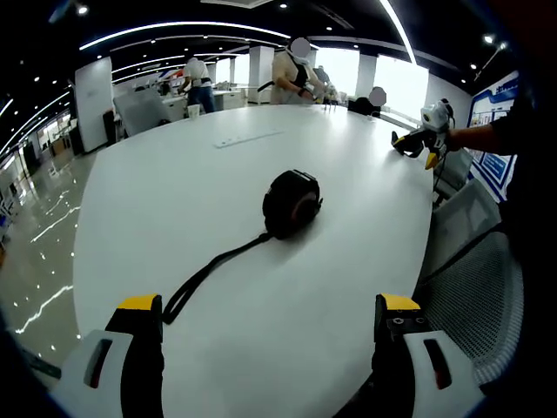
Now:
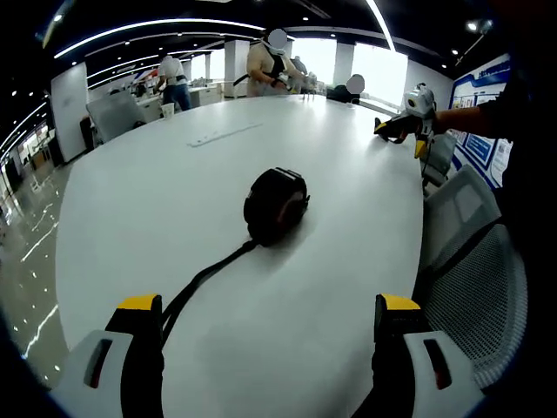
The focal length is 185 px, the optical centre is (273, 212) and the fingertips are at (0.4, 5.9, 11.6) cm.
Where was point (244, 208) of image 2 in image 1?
[264, 202]
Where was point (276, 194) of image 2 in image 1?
[291, 192]
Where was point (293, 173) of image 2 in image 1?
[308, 176]
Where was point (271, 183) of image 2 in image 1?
[288, 182]
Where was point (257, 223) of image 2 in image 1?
[273, 217]
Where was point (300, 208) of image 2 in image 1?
[313, 208]
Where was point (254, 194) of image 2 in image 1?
[273, 191]
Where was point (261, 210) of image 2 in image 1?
[278, 205]
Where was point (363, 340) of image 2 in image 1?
[364, 340]
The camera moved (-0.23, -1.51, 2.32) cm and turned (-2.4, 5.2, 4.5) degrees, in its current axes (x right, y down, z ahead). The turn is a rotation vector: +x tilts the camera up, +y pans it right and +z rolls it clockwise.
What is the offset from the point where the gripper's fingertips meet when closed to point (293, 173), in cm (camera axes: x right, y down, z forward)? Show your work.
In image 1: (308, 176)
Lens distortion: small
With the camera's turn undone = (308, 176) rotated by (2.4, -5.2, -4.5) degrees = (288, 166)
Disparity in y = 166 − 173 = -7 px, too small to triangulate
Depth by eye ≈ 21.8 cm
Right of the camera = (x − centre x) × depth / focal length = (293 − 273) × 21.8 / 185 = 2.4 cm
Down from the camera = (y − centre y) × depth / focal length = (173 − 212) × 21.8 / 185 = -4.6 cm
Offset = (right, down, depth) − fingertips = (2.4, -4.6, 21.8) − (0.4, 5.9, 11.6) = (2.0, -10.5, 10.2) cm
Between the fingers? no
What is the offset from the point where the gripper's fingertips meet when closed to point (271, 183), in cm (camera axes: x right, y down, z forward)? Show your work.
In image 1: (288, 182)
Lens distortion: small
With the camera's turn undone = (288, 182) rotated by (2.4, -5.2, -4.5) degrees = (269, 174)
Disparity in y = 174 − 183 = -9 px, too small to triangulate
Depth by eye ≈ 20.2 cm
Right of the camera = (x − centre x) × depth / focal length = (271 − 273) × 20.2 / 185 = -0.2 cm
Down from the camera = (y − centre y) × depth / focal length = (183 − 212) × 20.2 / 185 = -3.2 cm
Offset = (right, down, depth) − fingertips = (-0.2, -3.2, 20.2) − (0.4, 5.9, 11.6) = (-0.6, -9.1, 8.6) cm
Between the fingers? no
